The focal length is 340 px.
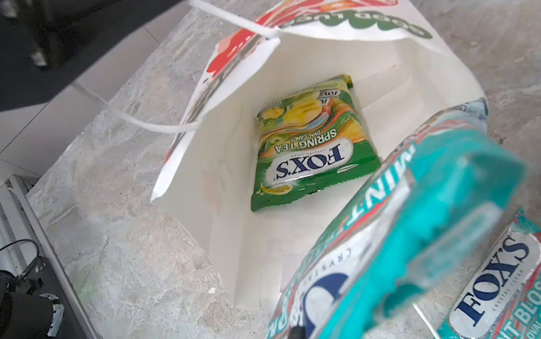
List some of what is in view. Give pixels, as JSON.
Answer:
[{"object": "teal snack", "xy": [394, 213]}]

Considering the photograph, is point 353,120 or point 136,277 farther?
point 136,277

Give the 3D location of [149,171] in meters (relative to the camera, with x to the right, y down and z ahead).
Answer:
(-0.175, 0.001, 0.528)

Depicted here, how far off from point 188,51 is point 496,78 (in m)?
0.489

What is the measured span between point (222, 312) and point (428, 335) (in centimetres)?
21.3

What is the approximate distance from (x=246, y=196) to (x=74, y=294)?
0.958ft

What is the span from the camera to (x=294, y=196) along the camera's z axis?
1.138ft

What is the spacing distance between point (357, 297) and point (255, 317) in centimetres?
31.6

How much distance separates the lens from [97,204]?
0.548m

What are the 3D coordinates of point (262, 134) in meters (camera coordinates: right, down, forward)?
(-0.008, -0.039, 0.412)

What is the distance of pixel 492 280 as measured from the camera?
252 millimetres

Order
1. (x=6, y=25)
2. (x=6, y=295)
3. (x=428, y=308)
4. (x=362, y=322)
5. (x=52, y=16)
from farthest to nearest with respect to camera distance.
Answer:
(x=6, y=295) > (x=428, y=308) > (x=52, y=16) > (x=6, y=25) > (x=362, y=322)

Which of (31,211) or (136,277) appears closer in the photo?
(136,277)

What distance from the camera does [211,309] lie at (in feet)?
1.287

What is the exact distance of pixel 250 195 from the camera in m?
0.376

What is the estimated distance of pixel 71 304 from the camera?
48.3 centimetres

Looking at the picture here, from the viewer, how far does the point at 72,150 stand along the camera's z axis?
2.087 ft

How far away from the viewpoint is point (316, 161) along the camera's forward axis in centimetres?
35.8
